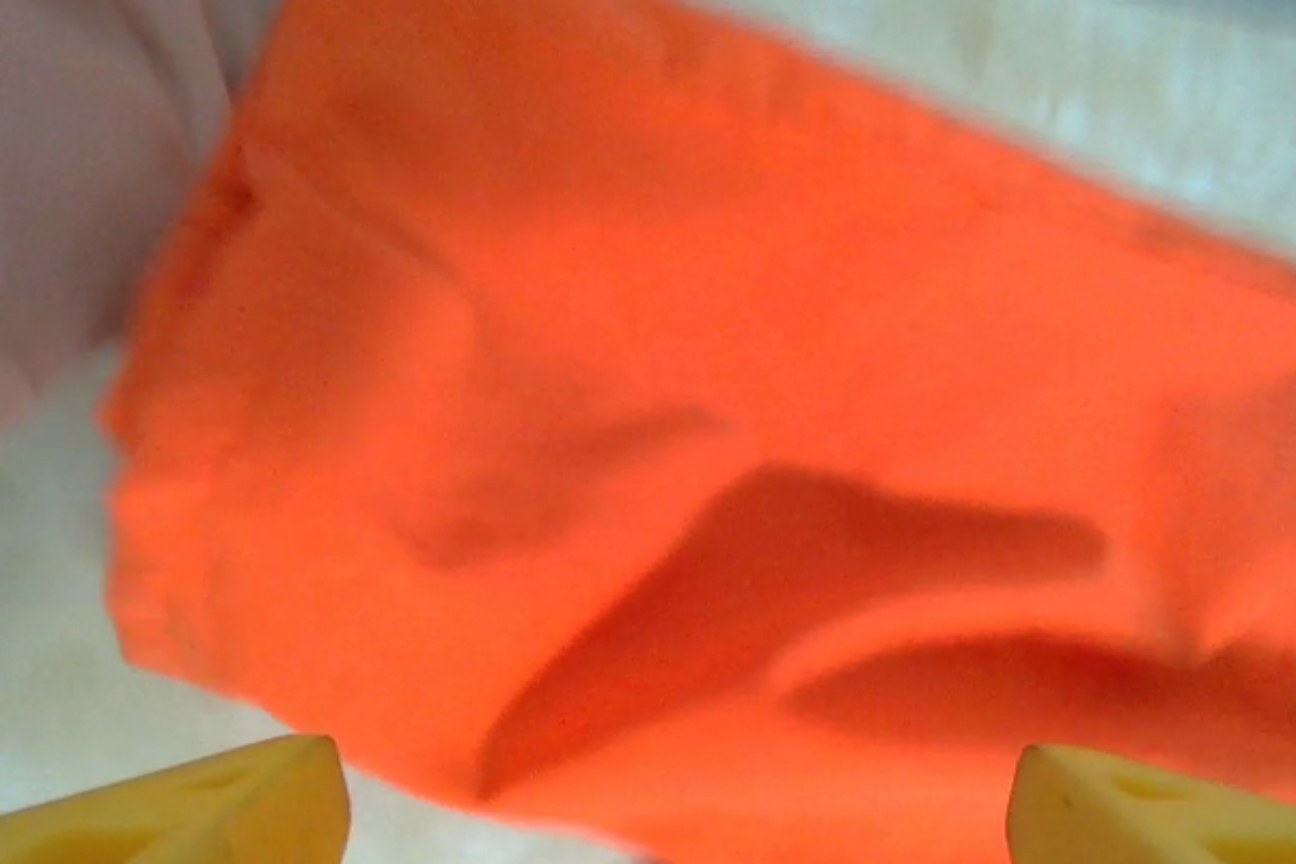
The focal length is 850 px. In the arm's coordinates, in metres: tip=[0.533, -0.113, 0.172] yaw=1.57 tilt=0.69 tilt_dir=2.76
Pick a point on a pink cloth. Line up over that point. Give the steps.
Pink cloth: at (121, 46)
Going straight down, the gripper lands at: (526, 693)
Gap right in the image: about -0.111 m
Gap up in the image: about 0.167 m
Image right, in the arm's axes = (cos(yaw), sin(yaw)) = (cos(1.57), sin(1.57)) = (0.001, 1.000)
Image up, in the arm's axes = (-sin(yaw), cos(yaw)) = (-1.000, 0.001)
Move = gap right * image right + gap up * image up = -0.111 * (0.001, 1.000) + 0.167 * (-1.000, 0.001) = (-0.167, -0.111) m
Target = tip + move = (0.533, -0.113) + (-0.167, -0.111) = (0.366, -0.224) m
Length of the move = sqrt((-0.167)^2 + (-0.111)^2) = 0.201 m
Already lined up (within 0.02 m)? 0.201 >= 0.02, so no
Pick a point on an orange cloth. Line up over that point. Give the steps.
Orange cloth: at (658, 436)
Going straight down, the gripper lands at: (526, 693)
Gap right in the image: about 0.037 m
Gap up in the image: about 0.071 m
Image right, in the arm's axes = (cos(yaw), sin(yaw)) = (cos(1.57), sin(1.57)) = (0.001, 1.000)
Image up, in the arm's axes = (-sin(yaw), cos(yaw)) = (-1.000, 0.001)
Move = gap right * image right + gap up * image up = 0.037 * (0.001, 1.000) + 0.071 * (-1.000, 0.001) = (-0.071, 0.037) m
Target = tip + move = (0.533, -0.113) + (-0.071, 0.037) = (0.462, -0.076) m
Length of the move = sqrt((-0.071)^2 + 0.037^2) = 0.080 m
Already lined up (within 0.02 m)? 0.080 >= 0.02, so no
